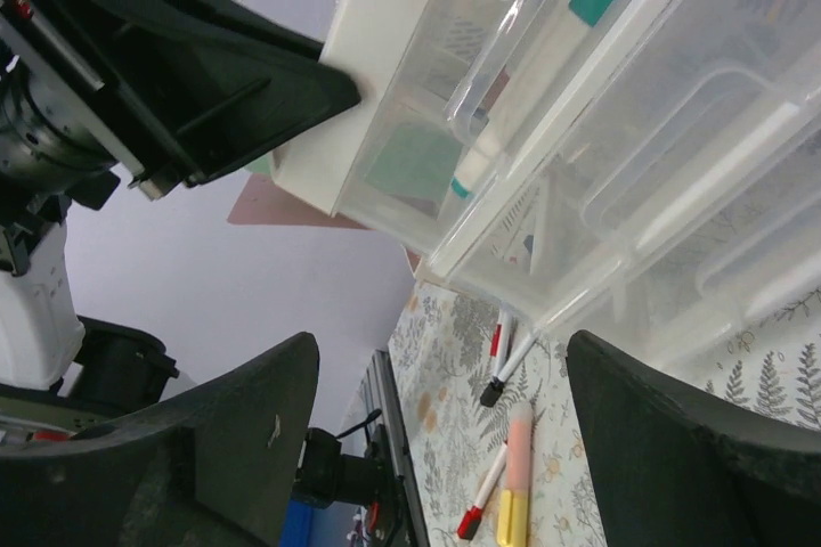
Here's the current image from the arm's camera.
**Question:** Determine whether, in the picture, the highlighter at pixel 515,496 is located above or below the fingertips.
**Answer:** Below.

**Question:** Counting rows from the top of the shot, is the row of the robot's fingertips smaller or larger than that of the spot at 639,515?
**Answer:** Smaller.

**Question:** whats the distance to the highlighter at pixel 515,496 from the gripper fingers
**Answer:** 29.6 cm.

